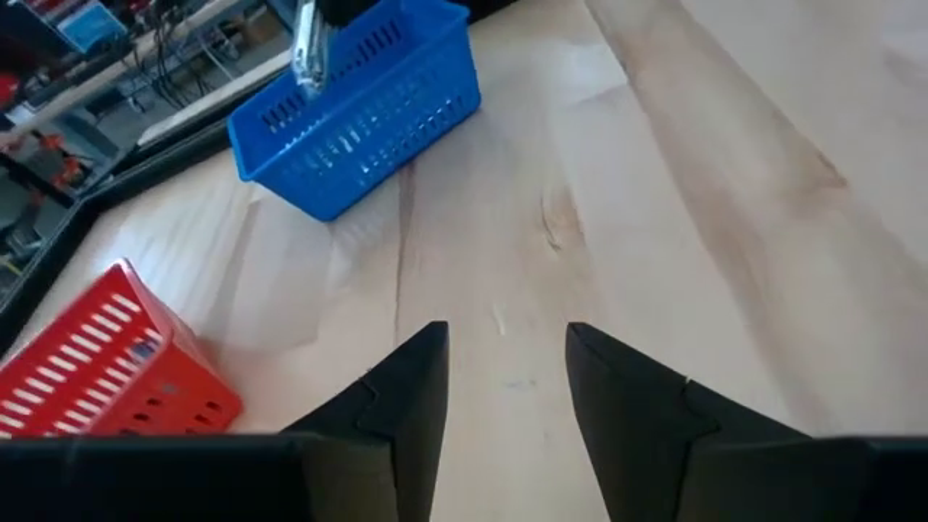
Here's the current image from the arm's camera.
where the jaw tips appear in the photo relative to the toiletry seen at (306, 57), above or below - Below.
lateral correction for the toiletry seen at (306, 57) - Left.
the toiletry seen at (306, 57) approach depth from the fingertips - 6.7 in.
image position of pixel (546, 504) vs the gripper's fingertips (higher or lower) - Lower.
